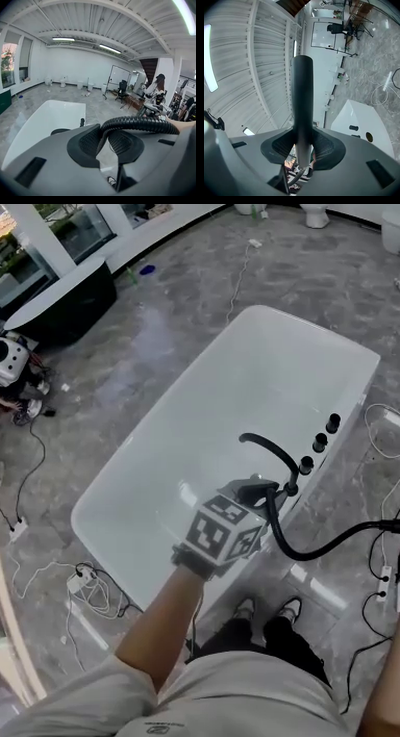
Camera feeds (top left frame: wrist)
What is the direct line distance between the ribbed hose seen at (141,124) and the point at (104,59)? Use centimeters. 434.7
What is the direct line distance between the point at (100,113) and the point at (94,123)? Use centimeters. 46.6
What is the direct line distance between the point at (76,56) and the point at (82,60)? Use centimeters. 49.7
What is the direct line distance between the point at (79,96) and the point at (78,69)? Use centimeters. 209.0
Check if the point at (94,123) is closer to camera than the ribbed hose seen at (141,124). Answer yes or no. No
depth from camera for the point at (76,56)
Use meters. 3.110
